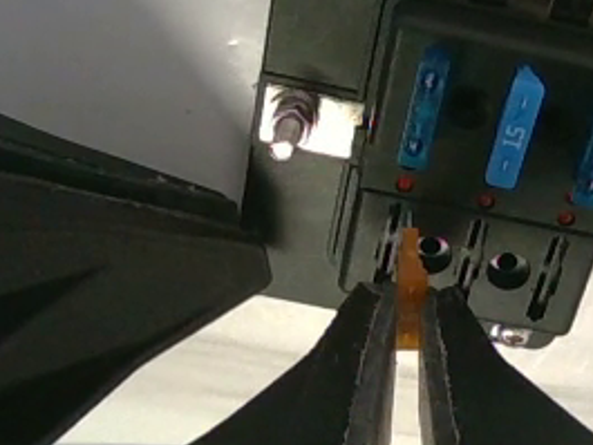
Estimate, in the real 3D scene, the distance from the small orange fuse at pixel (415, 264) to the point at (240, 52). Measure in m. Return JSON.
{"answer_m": 0.057}
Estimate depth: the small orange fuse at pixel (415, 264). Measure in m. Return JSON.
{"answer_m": 0.147}
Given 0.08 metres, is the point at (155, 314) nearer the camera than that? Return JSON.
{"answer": false}
